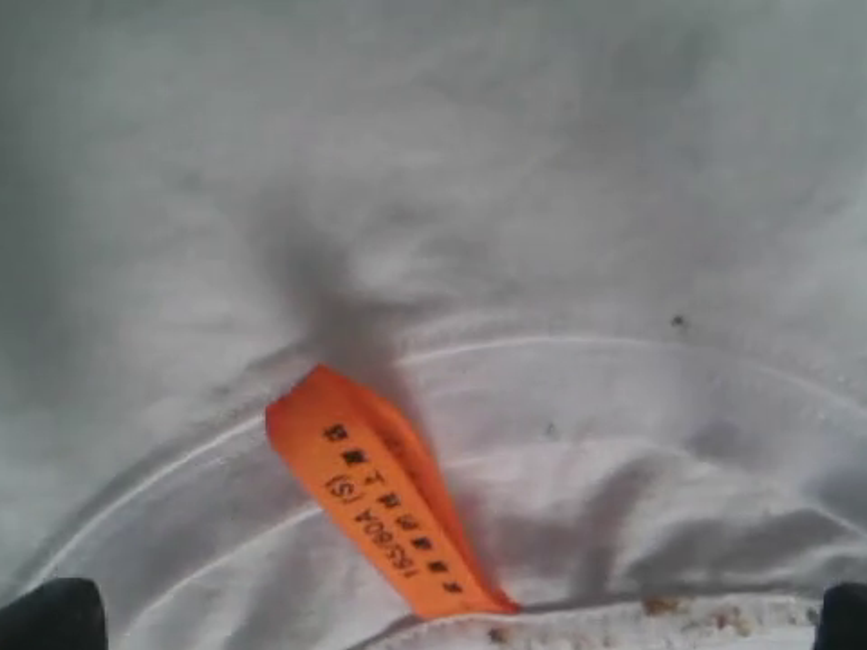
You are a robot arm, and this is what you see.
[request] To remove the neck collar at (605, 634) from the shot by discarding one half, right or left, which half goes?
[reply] right
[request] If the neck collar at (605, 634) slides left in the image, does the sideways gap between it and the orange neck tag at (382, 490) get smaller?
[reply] yes
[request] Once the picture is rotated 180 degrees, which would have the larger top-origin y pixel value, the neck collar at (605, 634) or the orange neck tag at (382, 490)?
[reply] the orange neck tag
